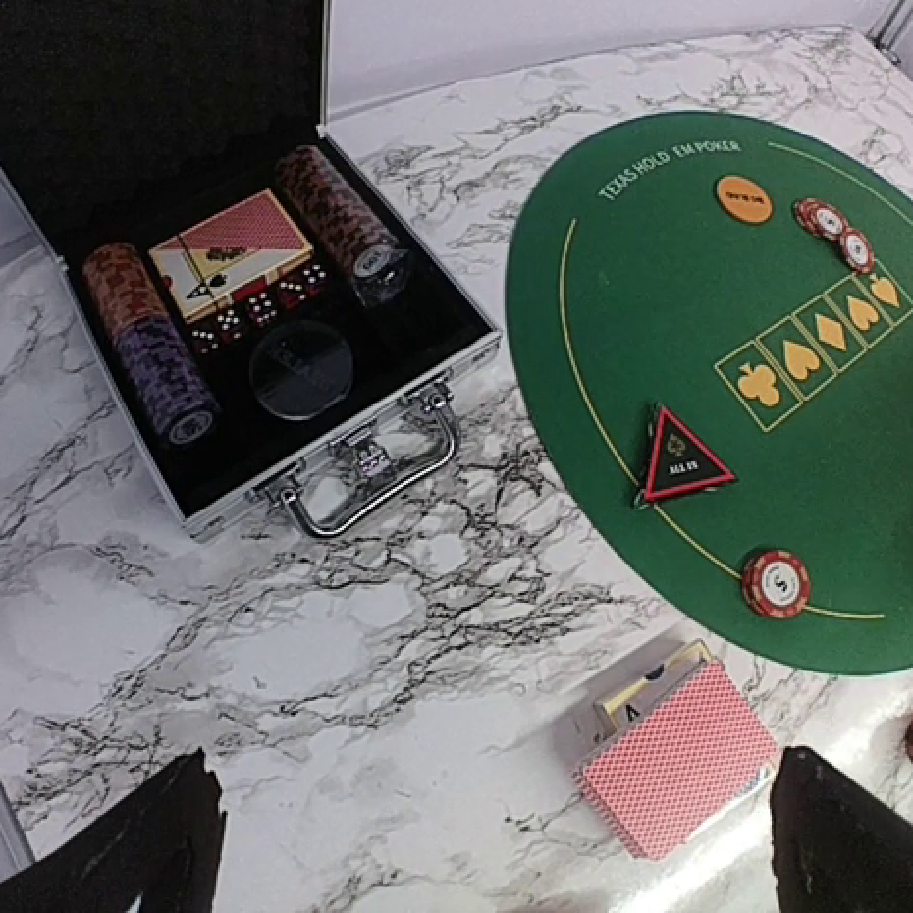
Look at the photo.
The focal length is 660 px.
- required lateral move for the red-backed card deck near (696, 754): right
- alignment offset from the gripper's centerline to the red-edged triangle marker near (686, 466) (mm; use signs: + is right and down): 114, 75
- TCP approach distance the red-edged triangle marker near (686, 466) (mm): 277
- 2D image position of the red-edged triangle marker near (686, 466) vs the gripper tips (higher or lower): higher
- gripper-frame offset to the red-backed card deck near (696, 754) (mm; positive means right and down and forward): 101, 168, 142
